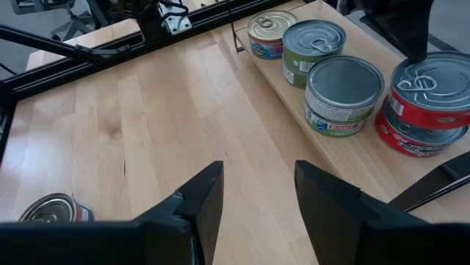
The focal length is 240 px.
Operator: After rotating the picture a whole turn, is the silver lid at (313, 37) on the left or right of the red-sided can at (421, 143)?
Options: right | left
Robot: left
Operator: If the red-sided can at (421, 143) should be pushed toward the silver lid, do the fingers go on its left or right side in the camera image?
Options: left | right
Robot: right
Operator: Counting everything to the gripper's left as seen by the camera, is the gold-lidded can at (56, 208) one of the things counted?
Options: no | yes
Robot: yes
Operator: Should someone behind the camera, looking the same way, grab the plain-lidded tin at (429, 90) with their left or right hand if they want to reach across their body?
Options: left | right
Robot: left
Operator: Suppose the picture is rotated 270 degrees counterclockwise. Is the plain-lidded tin at (429, 90) then in the top or bottom half?
Options: bottom | top
Robot: bottom
